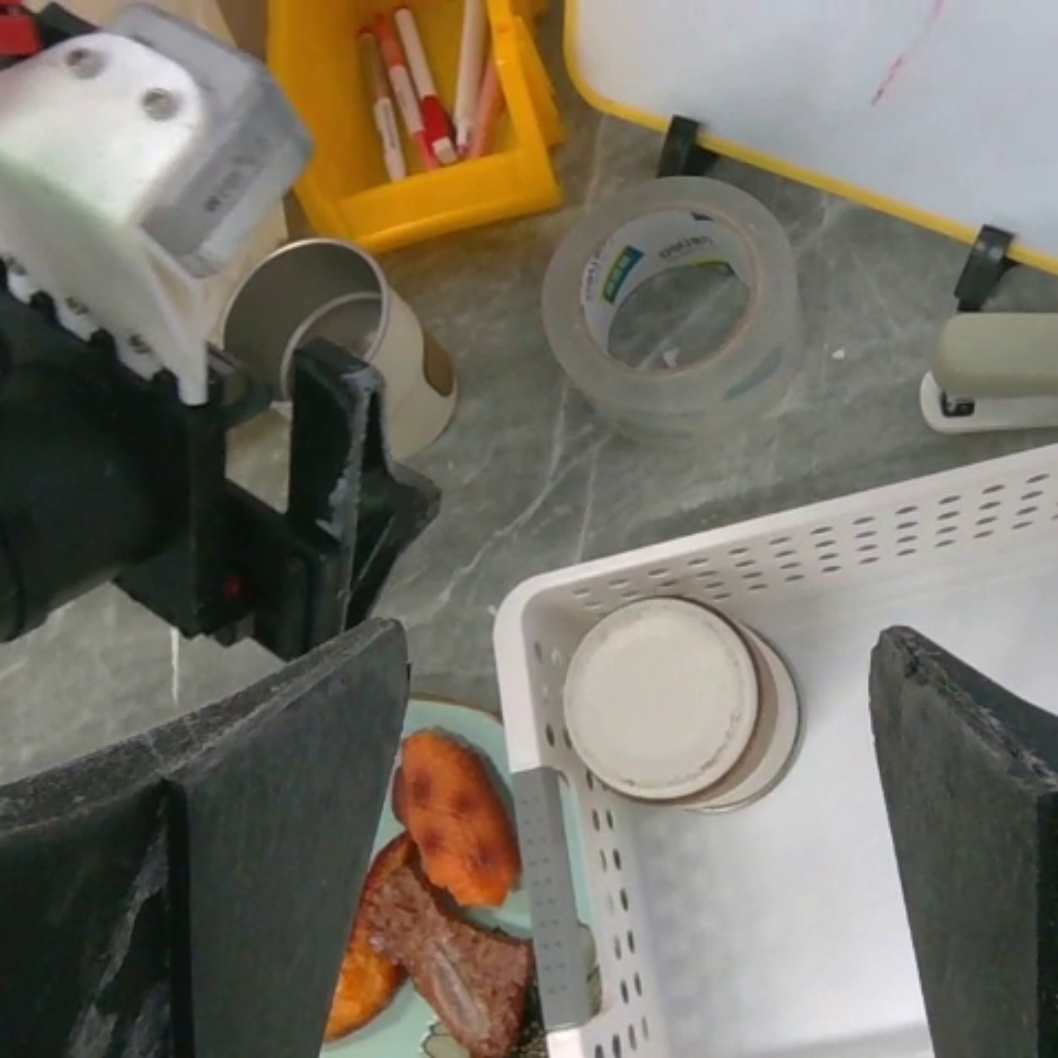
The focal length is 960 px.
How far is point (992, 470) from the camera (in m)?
0.311
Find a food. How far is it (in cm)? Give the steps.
Pixel: (452, 810)
Opposite edges: (415, 734), (497, 904)
Apparent size = √((497 − 415)² + (904 − 734)²) = 189 px
True size ≈ 7.5 cm
Distance from the camera = focal length × true size / apparent size = 960 × 7.5 / 189 = 38.1 cm
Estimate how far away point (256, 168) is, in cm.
19.5
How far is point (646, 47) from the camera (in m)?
0.435
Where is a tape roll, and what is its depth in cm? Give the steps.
Pixel: (679, 221)
Opposite edges: (633, 187), (714, 430)
Apparent size = √((714 − 633)² + (430 − 187)²) = 256 px
True size ≈ 11.5 cm
Distance from the camera = focal length × true size / apparent size = 960 × 11.5 / 256 = 43.1 cm
